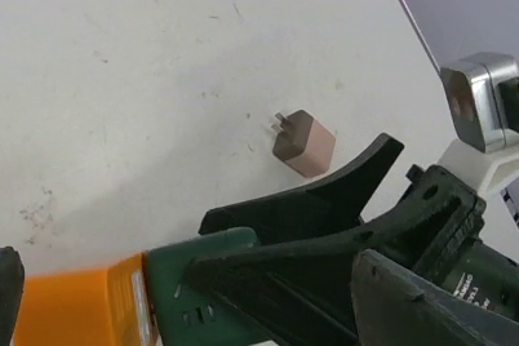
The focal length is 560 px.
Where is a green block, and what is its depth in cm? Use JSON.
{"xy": [204, 331], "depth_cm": 27.0}
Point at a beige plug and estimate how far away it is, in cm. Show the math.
Pixel: (304, 141)
Edges: (279, 125), (330, 163)
Size in the image = √((330 - 279)² + (163 - 125)²) = 64 px
Physical size ≈ 5.4 cm
Distance from the camera = focal length × physical size / size in the image = 560 × 5.4 / 64 = 47.2 cm
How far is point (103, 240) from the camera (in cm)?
37.1
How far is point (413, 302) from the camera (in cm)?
10.4
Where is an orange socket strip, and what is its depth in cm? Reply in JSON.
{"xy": [87, 335], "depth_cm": 20.2}
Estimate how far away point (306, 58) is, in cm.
53.5
